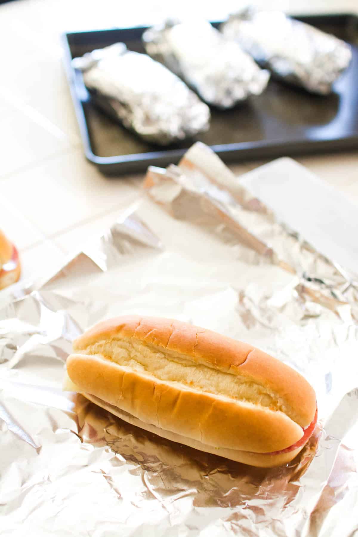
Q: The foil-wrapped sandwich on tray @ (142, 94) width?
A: 2.6 inches
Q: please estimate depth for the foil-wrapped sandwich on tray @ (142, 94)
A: 28.4 inches
